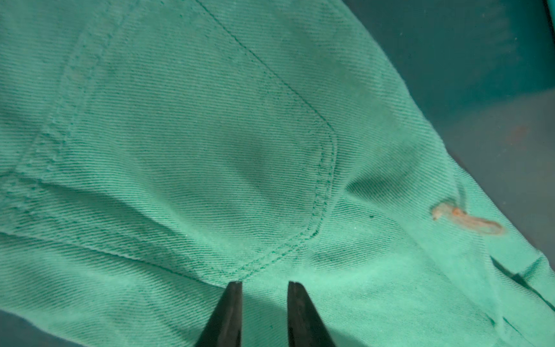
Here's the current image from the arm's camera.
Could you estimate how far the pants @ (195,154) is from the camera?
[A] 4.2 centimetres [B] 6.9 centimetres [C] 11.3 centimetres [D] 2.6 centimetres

[C]

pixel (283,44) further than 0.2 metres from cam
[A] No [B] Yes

[A]

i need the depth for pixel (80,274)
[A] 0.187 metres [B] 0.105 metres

[B]

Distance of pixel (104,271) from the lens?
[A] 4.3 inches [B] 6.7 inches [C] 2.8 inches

[A]

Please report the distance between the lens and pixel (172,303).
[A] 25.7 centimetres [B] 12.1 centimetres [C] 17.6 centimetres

[B]

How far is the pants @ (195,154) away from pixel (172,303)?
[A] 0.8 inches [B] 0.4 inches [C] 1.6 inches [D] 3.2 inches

[D]

